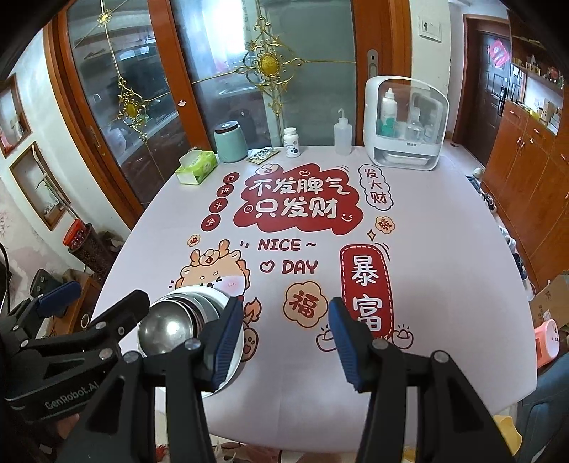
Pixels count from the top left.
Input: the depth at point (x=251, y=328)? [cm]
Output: 36 centimetres
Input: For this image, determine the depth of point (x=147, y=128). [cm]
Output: 77 centimetres
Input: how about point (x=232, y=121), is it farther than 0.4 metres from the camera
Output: yes
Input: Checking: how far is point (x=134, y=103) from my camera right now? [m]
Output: 0.65 metres
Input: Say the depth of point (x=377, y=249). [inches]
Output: 17 inches
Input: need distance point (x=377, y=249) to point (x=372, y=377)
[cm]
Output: 41 centimetres
